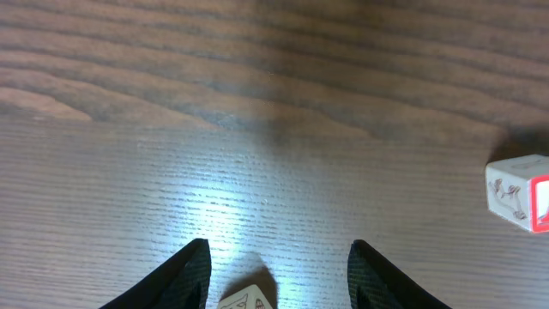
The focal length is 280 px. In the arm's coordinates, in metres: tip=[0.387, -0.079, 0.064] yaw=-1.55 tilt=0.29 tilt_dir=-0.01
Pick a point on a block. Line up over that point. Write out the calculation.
Block: pixel (517, 176)
Where the gripper would land: (274, 191)
Gap right in the image ≈ 0.123 m
Gap up in the image ≈ 0.016 m
Image right, in the arm's axes = (cos(yaw), sin(yaw)) = (cos(-1.55), sin(-1.55)) = (0.021, -1.000)
Image up, in the arm's axes = (-sin(yaw), cos(yaw)) = (1.000, 0.021)
Move = gap right · image right + gap up · image up = 0.123 · (0.021, -1.000) + 0.016 · (1.000, 0.021) = (0.019, -0.123) m
Goal = tip + move = (0.387, -0.079) + (0.019, -0.123) = (0.406, -0.202) m
Distance to move = √(0.019² + (-0.123)²) = 0.124 m
Lined up already (within 0.02 m)? 0.124 ≥ 0.02, so no
